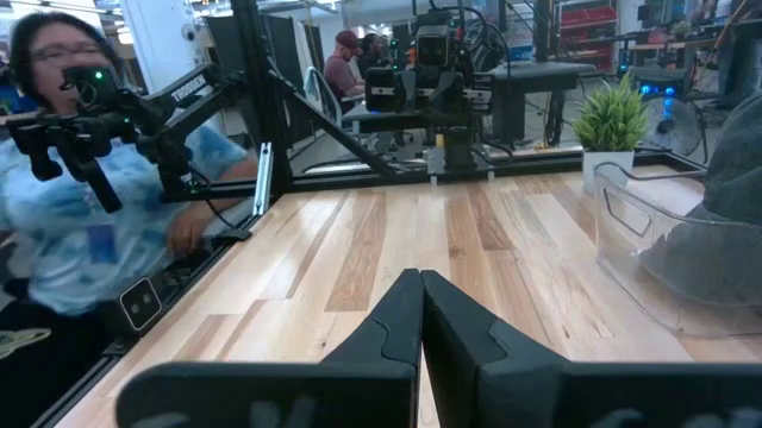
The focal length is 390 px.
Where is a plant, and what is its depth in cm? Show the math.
Pixel: (610, 125)
Endpoints: (599, 90), (620, 149)
Size in pixels = √((620 − 599)² + (149 − 90)²) = 63 px
Real size ≈ 9.4 cm
Depth = focal length × real size / size in pixels = 390 × 9.4 / 63 = 58.2 cm
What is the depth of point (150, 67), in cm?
354.4
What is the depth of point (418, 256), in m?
0.488
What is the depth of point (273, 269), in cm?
49.9
